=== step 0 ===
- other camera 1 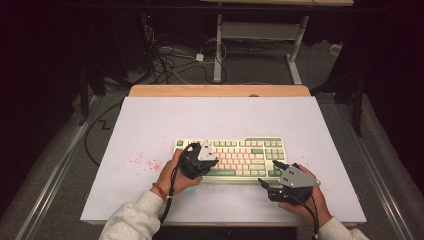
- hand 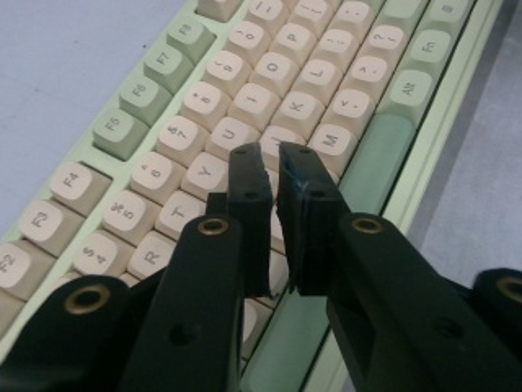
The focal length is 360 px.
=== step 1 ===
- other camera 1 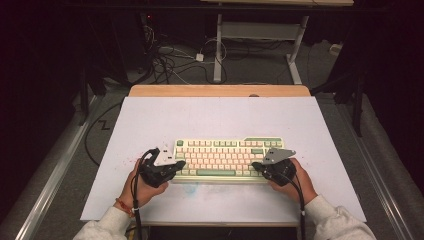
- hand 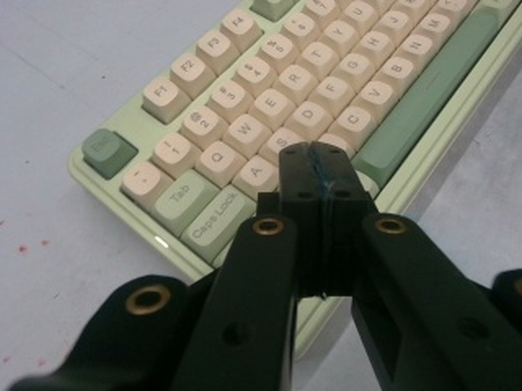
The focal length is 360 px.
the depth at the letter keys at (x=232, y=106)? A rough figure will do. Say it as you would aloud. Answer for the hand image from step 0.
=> Fifteen centimetres
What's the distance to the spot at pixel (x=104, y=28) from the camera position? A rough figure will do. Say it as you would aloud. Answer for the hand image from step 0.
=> Twenty-three centimetres
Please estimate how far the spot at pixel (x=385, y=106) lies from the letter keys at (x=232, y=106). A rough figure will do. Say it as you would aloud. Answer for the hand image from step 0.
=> Six centimetres
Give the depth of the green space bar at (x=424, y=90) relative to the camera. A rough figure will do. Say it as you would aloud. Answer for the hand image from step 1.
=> Sixteen centimetres
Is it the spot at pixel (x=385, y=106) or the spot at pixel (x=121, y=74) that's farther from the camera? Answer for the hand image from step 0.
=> The spot at pixel (x=121, y=74)
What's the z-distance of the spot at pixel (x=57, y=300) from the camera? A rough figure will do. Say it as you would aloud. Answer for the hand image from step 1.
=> Eighteen centimetres
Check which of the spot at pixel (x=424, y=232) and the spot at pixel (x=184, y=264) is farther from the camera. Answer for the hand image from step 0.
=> The spot at pixel (x=424, y=232)
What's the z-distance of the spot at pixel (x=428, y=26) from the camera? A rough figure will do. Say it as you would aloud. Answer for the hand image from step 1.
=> Eighteen centimetres
